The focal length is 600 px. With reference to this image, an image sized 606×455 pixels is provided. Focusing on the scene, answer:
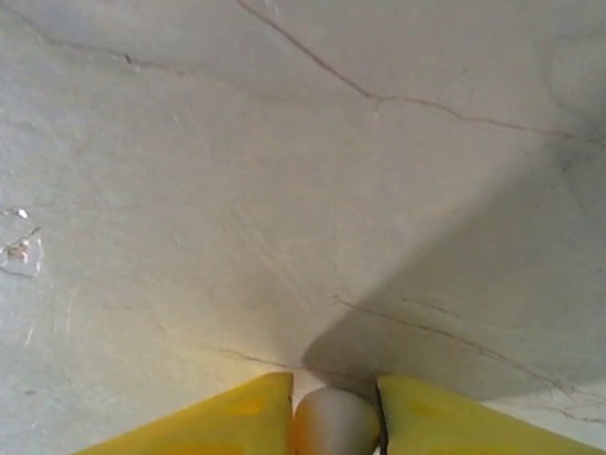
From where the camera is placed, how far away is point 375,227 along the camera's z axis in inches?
2.83

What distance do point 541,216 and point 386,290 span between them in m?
0.022

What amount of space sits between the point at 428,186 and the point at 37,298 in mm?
60

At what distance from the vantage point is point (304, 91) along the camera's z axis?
6.1 centimetres

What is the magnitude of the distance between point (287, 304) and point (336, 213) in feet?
0.060

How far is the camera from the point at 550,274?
0.073 meters

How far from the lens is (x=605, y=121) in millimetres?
58

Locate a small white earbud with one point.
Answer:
(334, 436)

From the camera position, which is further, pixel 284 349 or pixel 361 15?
pixel 284 349

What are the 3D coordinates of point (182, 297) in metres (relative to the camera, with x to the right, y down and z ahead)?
(-0.017, 0.010, 0.085)

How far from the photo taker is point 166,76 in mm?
62

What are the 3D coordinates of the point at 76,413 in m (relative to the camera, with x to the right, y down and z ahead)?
(-0.041, 0.033, 0.111)

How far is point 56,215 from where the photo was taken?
0.078m

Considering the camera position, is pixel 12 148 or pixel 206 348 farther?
pixel 206 348

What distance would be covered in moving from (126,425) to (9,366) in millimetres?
23

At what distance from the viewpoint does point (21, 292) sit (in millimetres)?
90

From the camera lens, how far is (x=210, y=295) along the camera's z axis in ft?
0.277
